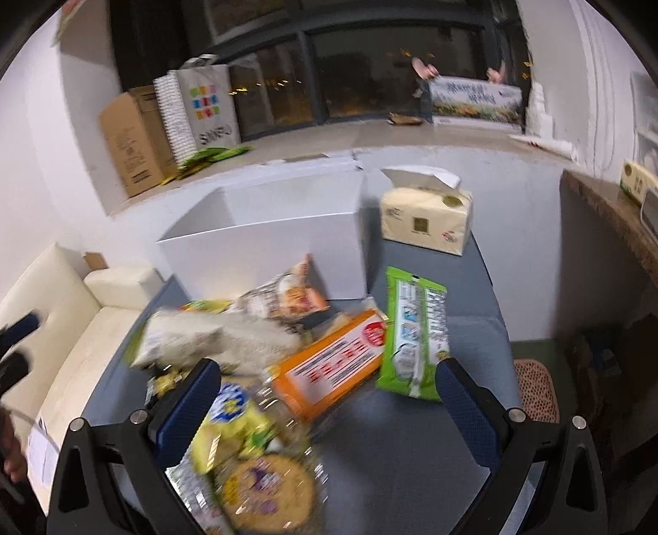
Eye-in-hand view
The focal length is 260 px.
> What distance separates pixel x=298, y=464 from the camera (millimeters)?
164
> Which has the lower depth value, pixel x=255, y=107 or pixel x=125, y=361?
pixel x=125, y=361
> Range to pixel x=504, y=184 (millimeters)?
422
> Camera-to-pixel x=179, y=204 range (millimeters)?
616
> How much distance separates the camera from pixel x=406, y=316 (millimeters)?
246
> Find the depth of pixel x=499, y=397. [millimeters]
185
